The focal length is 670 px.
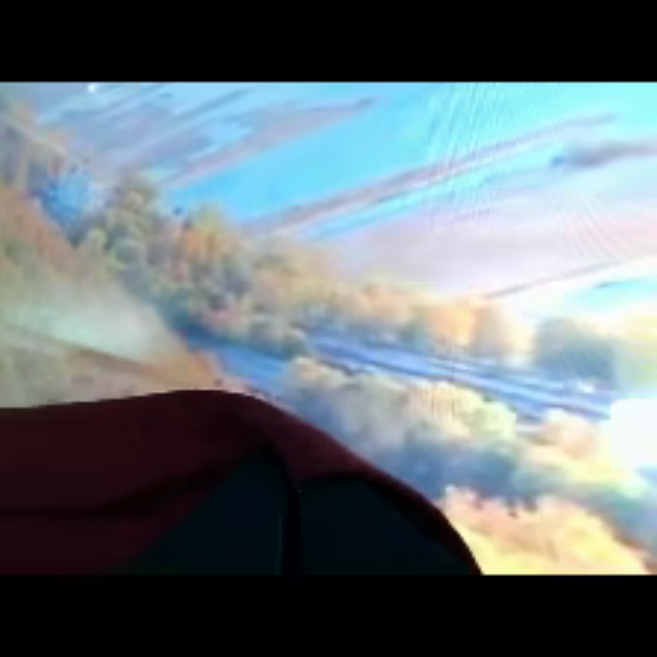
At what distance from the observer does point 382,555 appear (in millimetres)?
127

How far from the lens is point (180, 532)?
133mm

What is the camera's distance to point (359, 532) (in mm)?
134

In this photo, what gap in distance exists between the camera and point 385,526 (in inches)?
5.40

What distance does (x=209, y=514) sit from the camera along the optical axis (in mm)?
140

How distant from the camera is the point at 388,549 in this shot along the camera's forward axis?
12.9 cm

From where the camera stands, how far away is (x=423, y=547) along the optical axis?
0.129 m

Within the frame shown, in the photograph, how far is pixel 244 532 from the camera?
0.440ft
